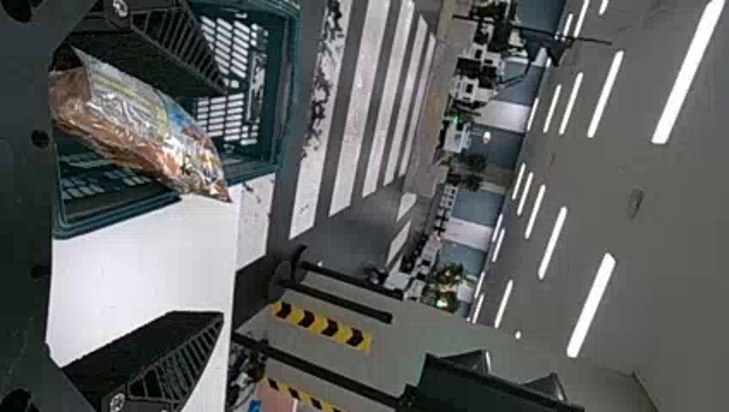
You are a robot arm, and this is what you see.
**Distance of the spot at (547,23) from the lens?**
It's roughly 1261.7 centimeters from the lens.

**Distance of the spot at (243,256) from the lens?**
It's roughly 223.3 centimeters from the lens.

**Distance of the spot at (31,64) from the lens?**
It's roughly 11.8 centimeters from the lens.

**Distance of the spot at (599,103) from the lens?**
It's roughly 568.3 centimeters from the lens.

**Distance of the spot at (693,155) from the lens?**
It's roughly 286.6 centimeters from the lens.

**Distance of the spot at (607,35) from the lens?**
It's roughly 635.5 centimeters from the lens.

